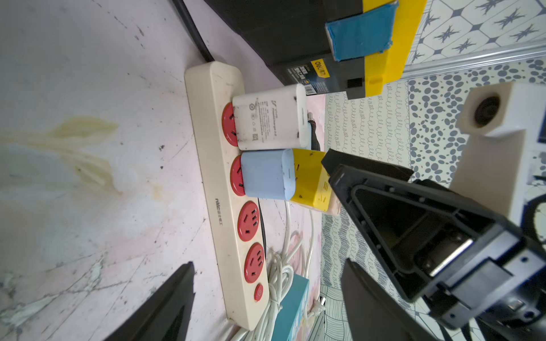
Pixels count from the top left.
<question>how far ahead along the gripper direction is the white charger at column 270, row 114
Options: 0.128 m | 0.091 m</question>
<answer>0.091 m</answer>
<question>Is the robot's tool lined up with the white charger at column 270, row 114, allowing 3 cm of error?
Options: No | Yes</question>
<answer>No</answer>
